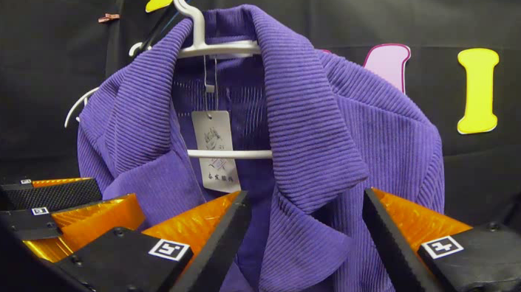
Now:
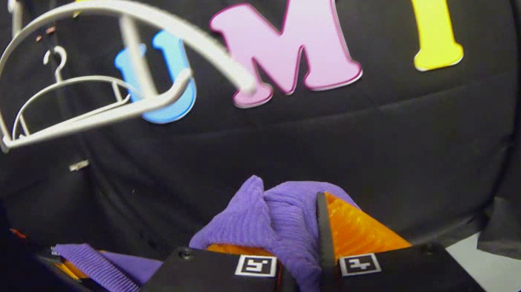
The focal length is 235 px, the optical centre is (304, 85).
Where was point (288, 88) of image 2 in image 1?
hidden
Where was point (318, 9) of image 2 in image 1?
[390, 71]
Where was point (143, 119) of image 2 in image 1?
hidden
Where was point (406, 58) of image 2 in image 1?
[451, 122]
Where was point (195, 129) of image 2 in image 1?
hidden
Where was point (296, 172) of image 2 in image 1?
hidden
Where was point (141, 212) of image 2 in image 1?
hidden
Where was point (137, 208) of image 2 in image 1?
hidden
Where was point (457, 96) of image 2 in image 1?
[483, 158]
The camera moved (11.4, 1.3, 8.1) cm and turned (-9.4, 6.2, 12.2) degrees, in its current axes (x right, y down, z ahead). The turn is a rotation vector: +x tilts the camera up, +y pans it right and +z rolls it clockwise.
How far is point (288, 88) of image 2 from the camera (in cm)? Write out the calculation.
In image 1: hidden, so can't triangulate
Depth by eye ≈ 60.0 cm
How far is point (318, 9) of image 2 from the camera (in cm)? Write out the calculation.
In image 1: (390, 71)
Lens distortion: too large to triangulate
Depth by eye ≈ 55.2 cm
